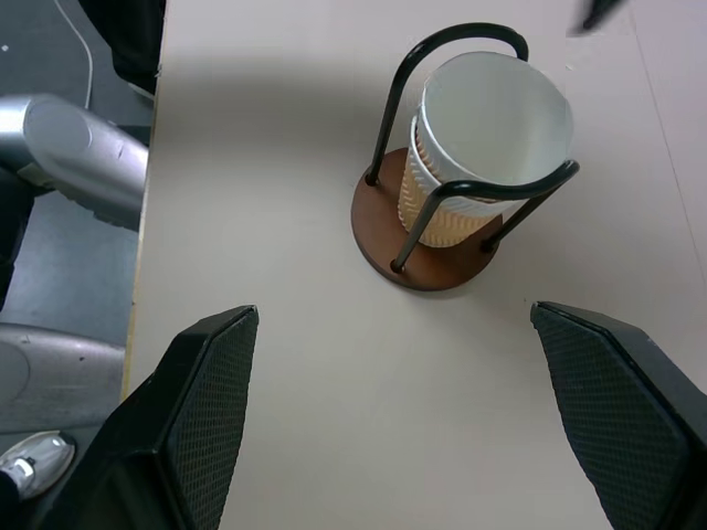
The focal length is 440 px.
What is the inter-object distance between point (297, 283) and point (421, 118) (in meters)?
0.14

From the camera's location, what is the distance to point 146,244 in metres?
0.29

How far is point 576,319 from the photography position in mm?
89

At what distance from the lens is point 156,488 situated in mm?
60

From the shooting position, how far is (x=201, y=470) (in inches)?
2.68

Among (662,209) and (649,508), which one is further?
(662,209)

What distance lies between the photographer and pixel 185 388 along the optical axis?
0.07 meters

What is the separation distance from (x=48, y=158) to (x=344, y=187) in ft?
0.88

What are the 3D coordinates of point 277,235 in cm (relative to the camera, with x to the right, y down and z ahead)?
(-4.7, -1.9, 29.9)

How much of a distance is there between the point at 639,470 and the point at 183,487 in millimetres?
69

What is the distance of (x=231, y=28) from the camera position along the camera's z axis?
346 millimetres

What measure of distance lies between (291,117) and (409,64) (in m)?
0.13

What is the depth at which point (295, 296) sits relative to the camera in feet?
0.95

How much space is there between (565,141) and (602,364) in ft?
0.49

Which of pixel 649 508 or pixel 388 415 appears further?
pixel 388 415

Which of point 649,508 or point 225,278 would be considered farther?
point 225,278

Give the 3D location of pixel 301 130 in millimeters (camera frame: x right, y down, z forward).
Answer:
(-34, -98, 323)

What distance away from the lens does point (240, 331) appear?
0.301 feet

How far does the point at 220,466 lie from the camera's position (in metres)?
0.07

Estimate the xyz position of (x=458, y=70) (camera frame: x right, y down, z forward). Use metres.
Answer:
(0.052, -0.090, 0.201)

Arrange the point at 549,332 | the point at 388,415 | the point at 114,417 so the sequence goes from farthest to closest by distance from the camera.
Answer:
the point at 388,415 → the point at 549,332 → the point at 114,417

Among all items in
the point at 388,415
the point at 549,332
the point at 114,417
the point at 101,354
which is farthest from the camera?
the point at 101,354
